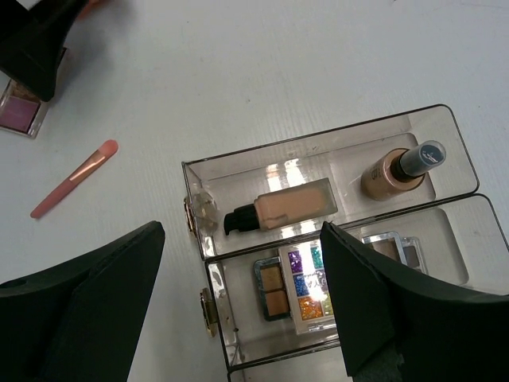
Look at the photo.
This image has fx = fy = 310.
Q1. Which of the small brown bottle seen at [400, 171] and the black cap seen at [242, 219] is the closer one to the gripper's fingertips? Format: JSON
A1. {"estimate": "black cap"}

Q2. Getting the multicoloured palette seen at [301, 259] to the small brown bottle means moving it which way on screen, right or left? Format: JSON
A2. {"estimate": "right"}

Q3. In image coordinates, must the small brown bottle move up or down to reach the multicoloured palette? Format: JSON
A3. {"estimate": "down"}

Q4. Is the gripper's fingertip position short of the multicoloured palette after moving 0.02m forward? Format: JSON
A4. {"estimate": true}

